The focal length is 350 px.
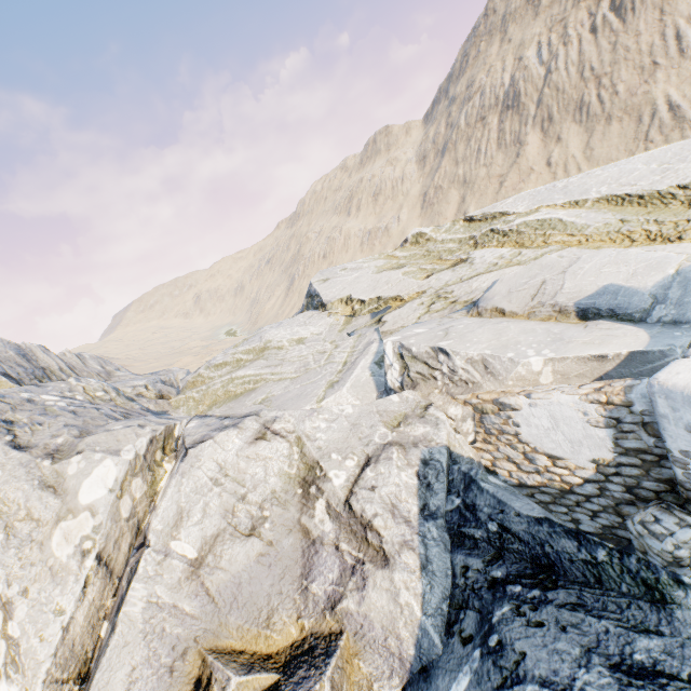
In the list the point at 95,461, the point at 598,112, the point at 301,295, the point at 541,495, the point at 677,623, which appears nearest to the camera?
the point at 677,623

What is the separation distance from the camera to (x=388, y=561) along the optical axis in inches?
194

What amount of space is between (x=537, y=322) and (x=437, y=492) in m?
4.69

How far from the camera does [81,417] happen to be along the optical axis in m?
8.60

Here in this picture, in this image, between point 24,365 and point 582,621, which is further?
point 24,365

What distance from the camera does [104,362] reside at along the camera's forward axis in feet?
83.3

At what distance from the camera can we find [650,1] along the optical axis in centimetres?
3769

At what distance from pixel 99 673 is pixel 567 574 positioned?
20.7 ft

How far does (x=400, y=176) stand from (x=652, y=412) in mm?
82258

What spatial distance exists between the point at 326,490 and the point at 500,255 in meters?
10.8

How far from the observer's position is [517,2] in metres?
61.1

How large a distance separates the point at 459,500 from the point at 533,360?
9.56ft

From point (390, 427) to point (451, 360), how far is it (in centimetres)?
183

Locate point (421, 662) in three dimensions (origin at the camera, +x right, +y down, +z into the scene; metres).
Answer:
(0.94, 3.93, 4.28)

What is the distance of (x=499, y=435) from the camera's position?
676 cm

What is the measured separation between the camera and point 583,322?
7684 millimetres

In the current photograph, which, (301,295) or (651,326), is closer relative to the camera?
(651,326)

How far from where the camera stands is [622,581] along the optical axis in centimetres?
385

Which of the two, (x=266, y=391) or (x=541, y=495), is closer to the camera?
(x=541, y=495)

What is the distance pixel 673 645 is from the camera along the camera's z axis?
10.9ft

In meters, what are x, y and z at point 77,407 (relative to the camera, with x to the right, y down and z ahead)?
(-7.18, 1.66, 9.24)

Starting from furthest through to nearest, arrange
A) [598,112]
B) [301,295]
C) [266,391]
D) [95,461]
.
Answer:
[301,295]
[598,112]
[266,391]
[95,461]

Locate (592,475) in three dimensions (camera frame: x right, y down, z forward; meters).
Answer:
(4.15, 2.19, 5.82)
